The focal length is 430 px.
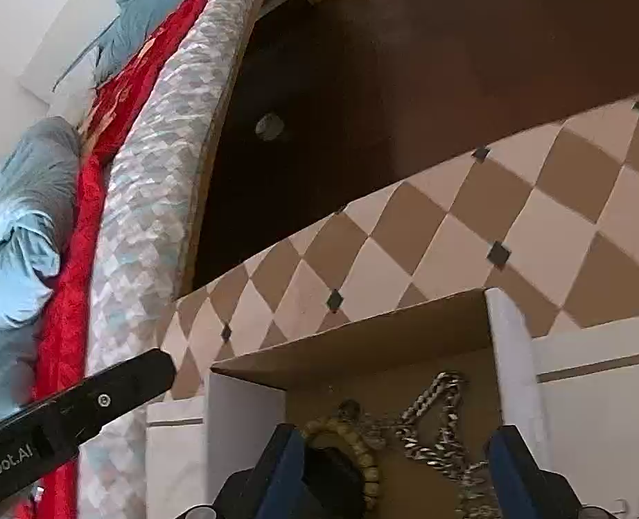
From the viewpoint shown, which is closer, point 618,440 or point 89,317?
point 618,440

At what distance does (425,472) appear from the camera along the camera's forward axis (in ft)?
0.691

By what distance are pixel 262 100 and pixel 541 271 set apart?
59.80 inches

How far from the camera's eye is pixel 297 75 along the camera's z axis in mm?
1492

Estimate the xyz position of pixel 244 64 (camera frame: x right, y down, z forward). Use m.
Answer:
(-0.385, -0.930, 1.876)

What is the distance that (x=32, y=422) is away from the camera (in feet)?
0.338

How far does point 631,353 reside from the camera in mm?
167

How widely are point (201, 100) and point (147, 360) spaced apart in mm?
733

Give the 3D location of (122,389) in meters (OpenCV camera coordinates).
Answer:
(-0.080, 0.047, 0.151)

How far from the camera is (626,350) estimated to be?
16.9cm

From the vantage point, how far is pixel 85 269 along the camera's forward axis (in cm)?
60.1

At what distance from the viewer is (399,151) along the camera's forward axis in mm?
995

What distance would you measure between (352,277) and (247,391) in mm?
107

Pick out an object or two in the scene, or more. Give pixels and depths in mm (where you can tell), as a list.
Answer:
- diamond-patterned counter (572,199): 220 mm
- bed (148,199): 640 mm
- beaded bracelet (368,464)
- red blanket (73,241): 656 mm
- silver chain (439,408)

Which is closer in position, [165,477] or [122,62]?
[165,477]

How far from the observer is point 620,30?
737mm

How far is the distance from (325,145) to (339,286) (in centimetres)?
94.0

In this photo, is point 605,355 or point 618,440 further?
point 605,355
